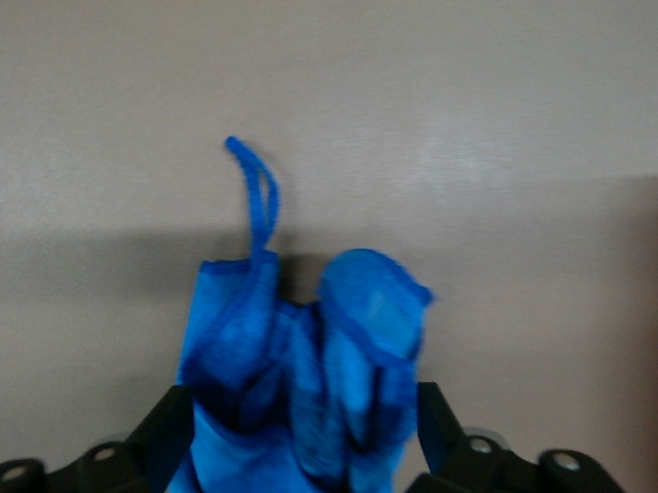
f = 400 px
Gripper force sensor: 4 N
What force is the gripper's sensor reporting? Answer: 4 N
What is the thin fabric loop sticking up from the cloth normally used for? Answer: Hanging the cloth up
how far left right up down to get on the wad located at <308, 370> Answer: Right: 0.3 cm; up: 1.9 cm.
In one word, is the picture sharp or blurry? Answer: Blurry
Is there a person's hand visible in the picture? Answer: No, there is no hand in view.
